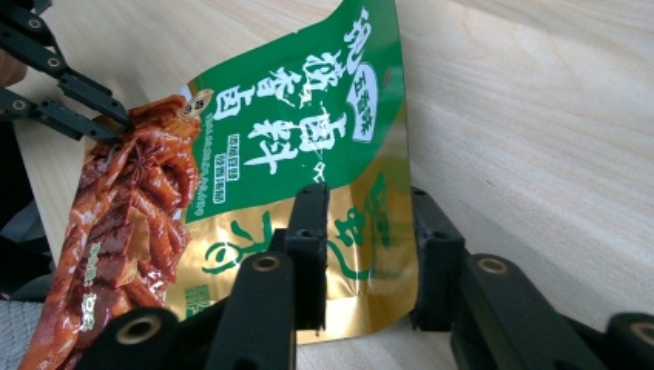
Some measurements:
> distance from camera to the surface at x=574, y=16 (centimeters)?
Approximately 13.8 centimeters.
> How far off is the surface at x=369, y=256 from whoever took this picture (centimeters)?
Approximately 12.5 centimeters.
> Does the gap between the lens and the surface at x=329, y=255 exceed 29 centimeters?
No.
